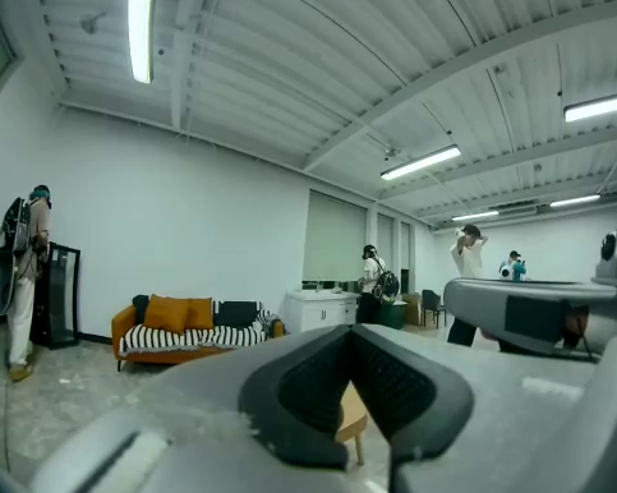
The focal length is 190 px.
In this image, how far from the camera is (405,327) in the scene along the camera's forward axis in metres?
3.436

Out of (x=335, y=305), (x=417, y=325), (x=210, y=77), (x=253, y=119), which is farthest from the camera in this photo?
(x=417, y=325)

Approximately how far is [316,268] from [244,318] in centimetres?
140.4

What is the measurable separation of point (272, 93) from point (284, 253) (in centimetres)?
206.2

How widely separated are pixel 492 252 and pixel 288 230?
4.856 metres

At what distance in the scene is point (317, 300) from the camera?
8.390ft

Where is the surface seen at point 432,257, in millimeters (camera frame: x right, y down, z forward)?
(3501, 380, 4805)

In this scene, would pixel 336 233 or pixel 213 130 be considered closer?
pixel 213 130

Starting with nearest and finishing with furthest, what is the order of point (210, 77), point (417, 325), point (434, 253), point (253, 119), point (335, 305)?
point (210, 77) → point (253, 119) → point (335, 305) → point (417, 325) → point (434, 253)

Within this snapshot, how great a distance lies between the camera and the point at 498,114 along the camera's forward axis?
3.774 feet

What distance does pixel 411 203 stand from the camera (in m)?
4.053

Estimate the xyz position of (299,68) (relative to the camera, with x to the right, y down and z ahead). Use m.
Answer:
(-0.144, -1.560, 1.308)

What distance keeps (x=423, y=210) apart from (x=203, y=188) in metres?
4.680

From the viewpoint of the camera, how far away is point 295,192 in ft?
9.957

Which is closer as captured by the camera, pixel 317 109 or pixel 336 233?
pixel 317 109

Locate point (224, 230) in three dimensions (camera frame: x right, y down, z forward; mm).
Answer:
(-1097, -192, 2460)

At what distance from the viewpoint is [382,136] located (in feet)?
6.166

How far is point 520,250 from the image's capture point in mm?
2911

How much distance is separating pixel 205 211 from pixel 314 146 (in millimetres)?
1717

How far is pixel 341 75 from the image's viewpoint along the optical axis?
1330mm

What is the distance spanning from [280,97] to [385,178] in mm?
1743

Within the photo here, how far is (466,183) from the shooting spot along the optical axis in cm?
267.3

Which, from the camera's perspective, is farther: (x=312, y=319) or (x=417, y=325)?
(x=417, y=325)
